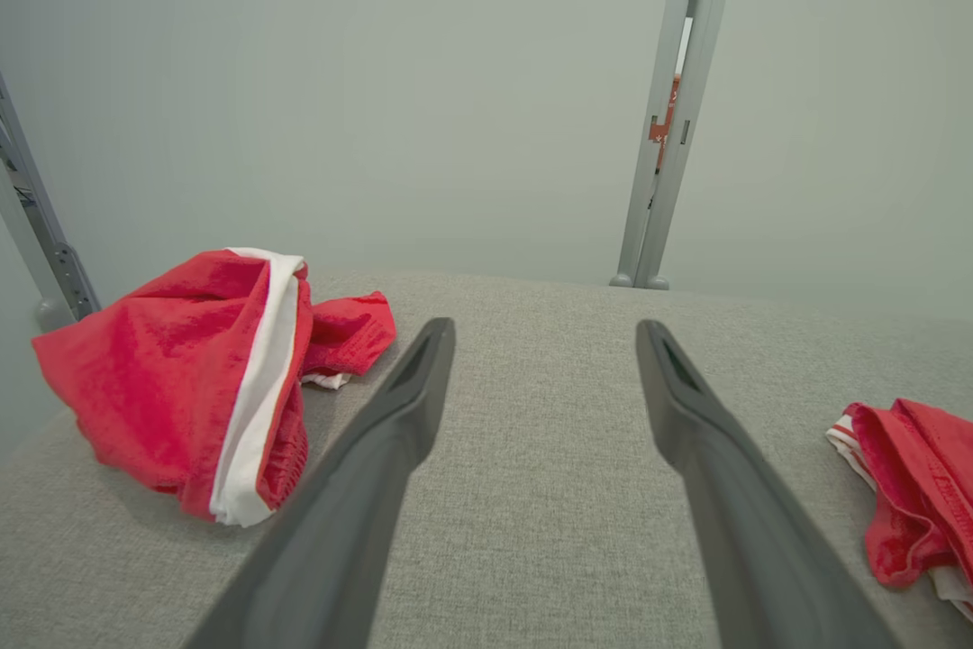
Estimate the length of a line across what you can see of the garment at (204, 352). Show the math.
Real size ≈ 11.4 cm
Edges: (125, 470), (272, 252)
Apparent size = √((272 − 125)² + (470 − 252)²) = 263 px
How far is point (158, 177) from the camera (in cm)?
68.7
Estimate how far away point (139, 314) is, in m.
0.225
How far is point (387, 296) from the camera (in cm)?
39.5
